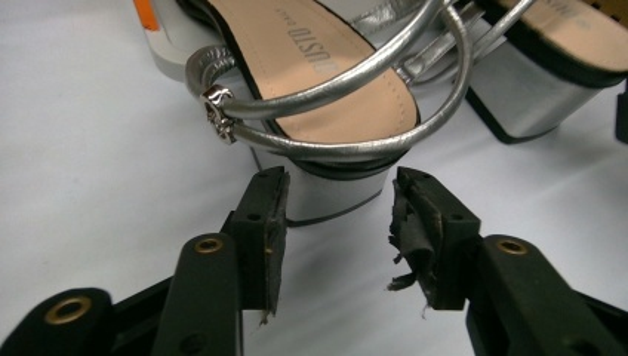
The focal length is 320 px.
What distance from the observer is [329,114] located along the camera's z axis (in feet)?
0.294

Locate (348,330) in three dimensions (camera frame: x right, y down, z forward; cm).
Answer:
(1.3, 5.6, 11.9)

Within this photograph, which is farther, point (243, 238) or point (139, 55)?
point (139, 55)

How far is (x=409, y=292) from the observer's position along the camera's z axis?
12.9cm

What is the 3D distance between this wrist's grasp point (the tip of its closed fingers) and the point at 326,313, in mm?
44

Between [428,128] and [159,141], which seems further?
[159,141]

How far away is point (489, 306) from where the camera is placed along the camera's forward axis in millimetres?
66

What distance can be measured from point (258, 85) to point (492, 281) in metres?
0.076

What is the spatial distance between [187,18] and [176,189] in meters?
0.099

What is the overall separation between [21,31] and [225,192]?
5.55 inches

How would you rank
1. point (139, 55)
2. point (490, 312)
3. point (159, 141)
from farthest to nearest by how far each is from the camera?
point (139, 55) > point (159, 141) > point (490, 312)

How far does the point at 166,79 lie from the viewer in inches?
6.44

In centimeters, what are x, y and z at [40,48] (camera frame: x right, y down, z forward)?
(-13.8, -6.6, 16.1)

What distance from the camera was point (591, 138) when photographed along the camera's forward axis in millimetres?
189

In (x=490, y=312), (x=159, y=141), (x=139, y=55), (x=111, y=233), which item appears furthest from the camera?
(x=139, y=55)

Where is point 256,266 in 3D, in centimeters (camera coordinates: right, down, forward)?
(-1.3, 2.0, 7.2)

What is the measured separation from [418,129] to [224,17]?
82mm

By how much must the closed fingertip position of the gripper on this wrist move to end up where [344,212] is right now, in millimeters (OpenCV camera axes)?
(3, 7, 26)

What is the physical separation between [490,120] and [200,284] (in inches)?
7.01

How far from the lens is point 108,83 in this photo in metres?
0.157

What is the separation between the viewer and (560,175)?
17.2 centimetres

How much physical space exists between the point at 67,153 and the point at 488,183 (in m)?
0.196

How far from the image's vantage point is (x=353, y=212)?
5.61 inches

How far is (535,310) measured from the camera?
0.170 feet

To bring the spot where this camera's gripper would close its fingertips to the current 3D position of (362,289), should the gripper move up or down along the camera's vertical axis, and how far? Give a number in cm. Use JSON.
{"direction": "down", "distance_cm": 3.7}

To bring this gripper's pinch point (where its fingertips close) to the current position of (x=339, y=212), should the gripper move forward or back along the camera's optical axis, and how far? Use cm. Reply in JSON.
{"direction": "forward", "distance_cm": 2.3}
